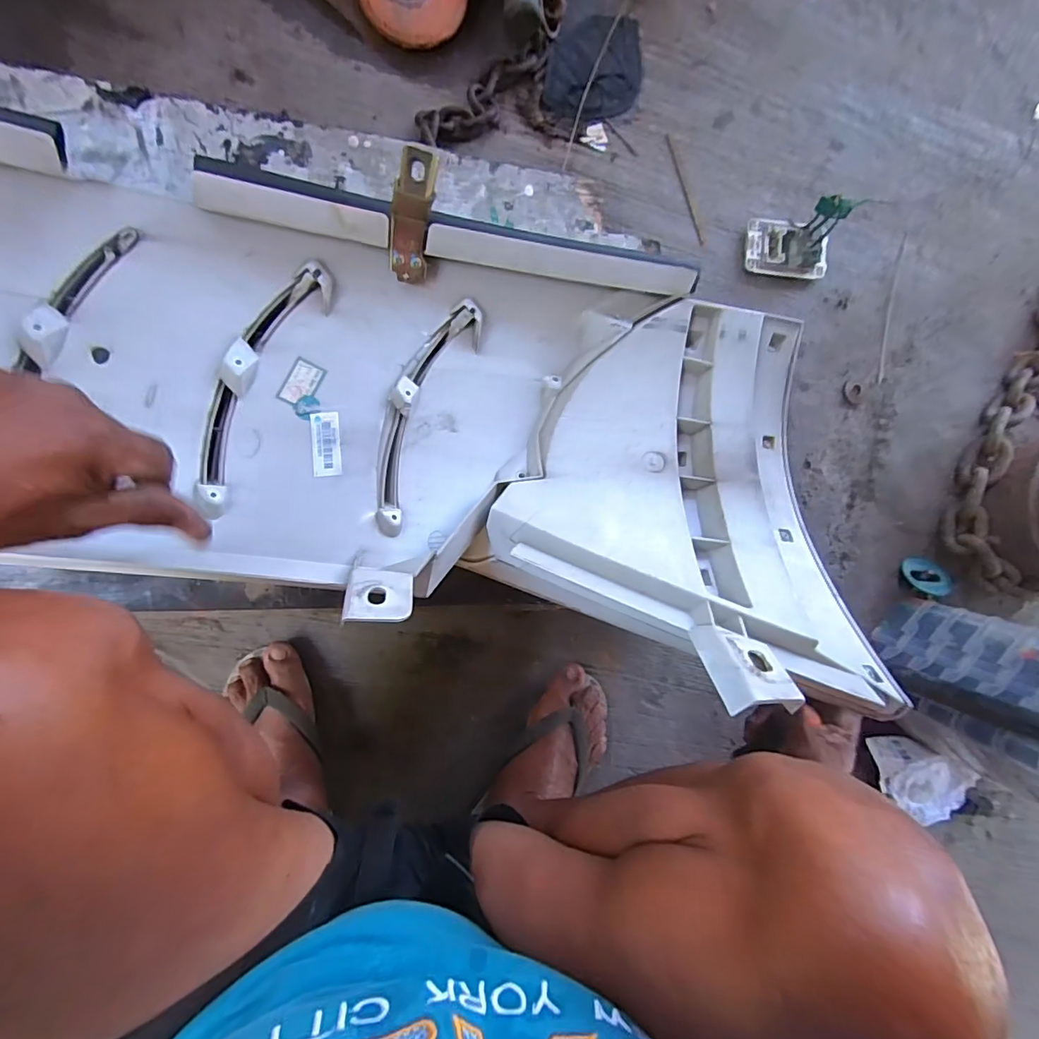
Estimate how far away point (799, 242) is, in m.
0.55
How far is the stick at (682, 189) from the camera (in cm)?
58.8
